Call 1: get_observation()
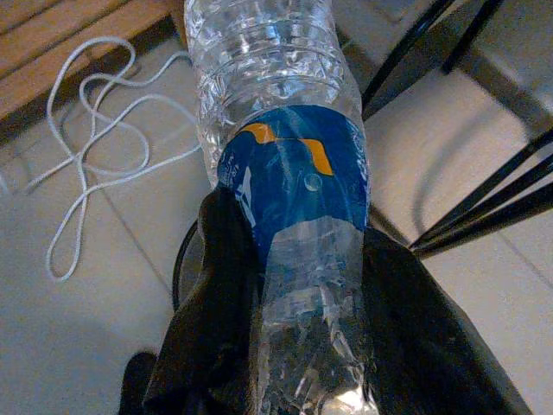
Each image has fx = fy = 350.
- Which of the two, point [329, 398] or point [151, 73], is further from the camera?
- point [151, 73]
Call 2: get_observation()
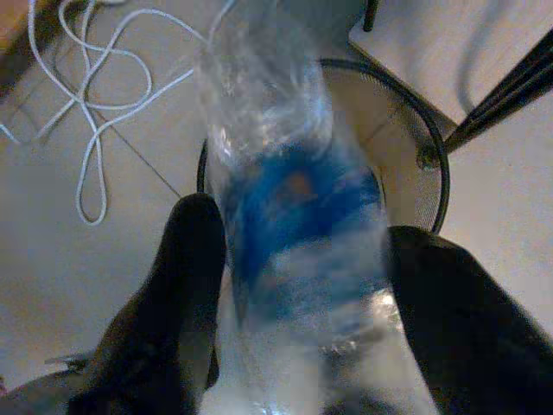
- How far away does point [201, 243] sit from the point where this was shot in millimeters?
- around 83 mm
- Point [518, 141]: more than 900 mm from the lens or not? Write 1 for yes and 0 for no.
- 0
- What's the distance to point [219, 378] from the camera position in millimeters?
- around 590 mm
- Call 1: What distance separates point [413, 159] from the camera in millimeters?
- around 609 mm
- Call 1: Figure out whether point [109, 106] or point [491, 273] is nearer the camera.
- point [491, 273]
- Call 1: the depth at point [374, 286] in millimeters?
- around 68 mm
